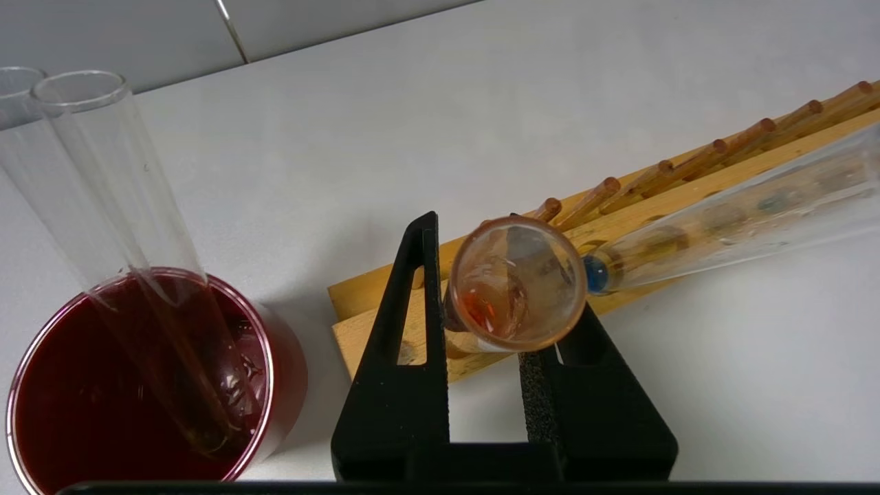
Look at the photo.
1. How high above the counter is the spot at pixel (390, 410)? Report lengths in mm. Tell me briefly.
Its height is 171 mm.
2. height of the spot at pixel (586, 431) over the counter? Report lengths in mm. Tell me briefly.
It's 177 mm up.
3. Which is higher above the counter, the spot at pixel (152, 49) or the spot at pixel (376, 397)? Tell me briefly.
The spot at pixel (376, 397) is higher.
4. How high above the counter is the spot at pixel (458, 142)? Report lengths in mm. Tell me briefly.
Its height is 0 mm.
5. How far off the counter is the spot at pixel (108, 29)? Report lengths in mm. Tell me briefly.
Its height is 47 mm.
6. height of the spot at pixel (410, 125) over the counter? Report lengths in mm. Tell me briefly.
It's 0 mm up.
